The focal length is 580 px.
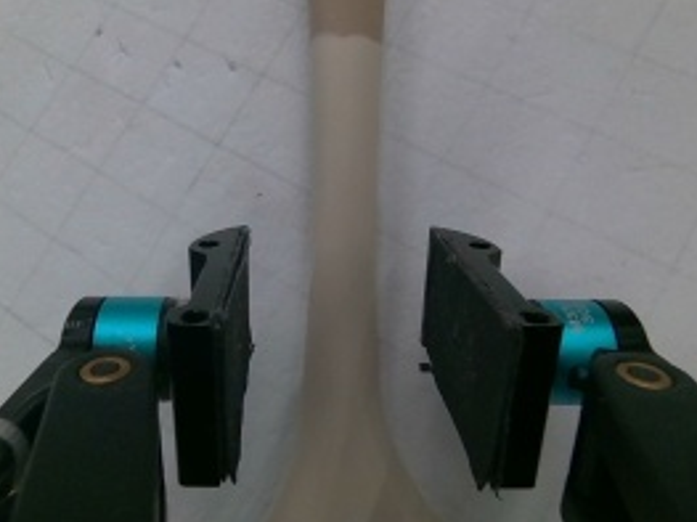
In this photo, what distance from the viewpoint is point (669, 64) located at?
0.13 metres

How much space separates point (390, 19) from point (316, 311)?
7.0cm

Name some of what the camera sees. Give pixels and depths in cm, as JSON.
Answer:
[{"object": "handle", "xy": [351, 184], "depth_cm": 12.6}]

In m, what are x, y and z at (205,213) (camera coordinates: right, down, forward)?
(-0.033, -0.011, 0.128)

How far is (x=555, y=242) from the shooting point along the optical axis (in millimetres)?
120

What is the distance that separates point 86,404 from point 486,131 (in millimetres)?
99

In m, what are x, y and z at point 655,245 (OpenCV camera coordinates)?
(0.059, -0.003, 0.118)

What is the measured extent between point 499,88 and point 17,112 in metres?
0.12

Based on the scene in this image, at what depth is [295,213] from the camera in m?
0.13

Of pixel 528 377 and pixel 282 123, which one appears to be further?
pixel 282 123

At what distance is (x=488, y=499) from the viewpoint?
11.1 centimetres

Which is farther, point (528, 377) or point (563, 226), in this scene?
point (563, 226)

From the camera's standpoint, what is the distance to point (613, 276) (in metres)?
0.12

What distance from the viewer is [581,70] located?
0.13 meters

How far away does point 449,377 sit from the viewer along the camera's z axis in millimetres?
92

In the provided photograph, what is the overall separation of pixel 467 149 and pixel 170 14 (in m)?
0.08

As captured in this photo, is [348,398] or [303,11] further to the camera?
[303,11]

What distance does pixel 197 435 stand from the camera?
0.239 feet
